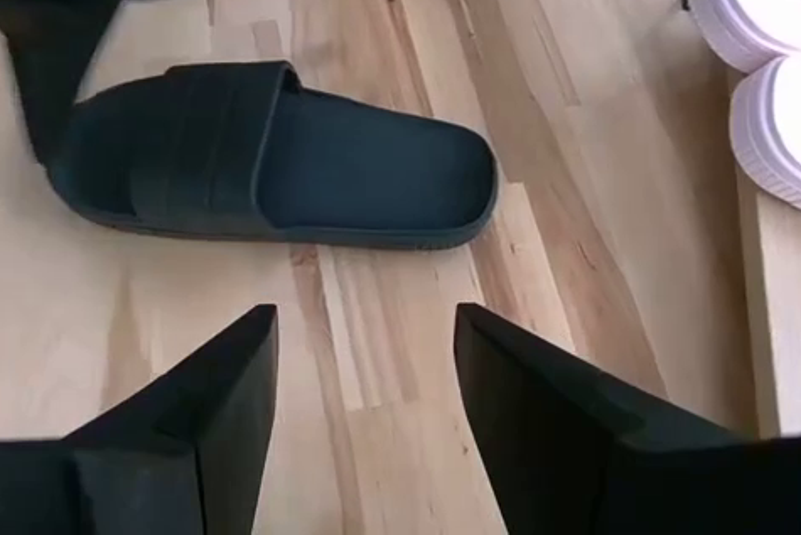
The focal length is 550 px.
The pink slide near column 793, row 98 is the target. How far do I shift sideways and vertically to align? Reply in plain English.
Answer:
I'd say 230 millimeters to the right and 23 millimeters up.
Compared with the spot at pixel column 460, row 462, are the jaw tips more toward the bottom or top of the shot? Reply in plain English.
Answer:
The jaw tips are nearer the top of the shot than the spot at pixel column 460, row 462.
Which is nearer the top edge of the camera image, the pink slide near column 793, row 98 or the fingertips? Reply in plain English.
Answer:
The pink slide near column 793, row 98 is closer to the top edge than the fingertips.
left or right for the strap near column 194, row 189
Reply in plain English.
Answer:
Going by the photo, left.
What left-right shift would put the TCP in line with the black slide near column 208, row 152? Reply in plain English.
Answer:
64 millimeters to the left, approximately.
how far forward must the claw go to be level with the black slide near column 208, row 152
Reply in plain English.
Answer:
Approximately 162 millimeters.
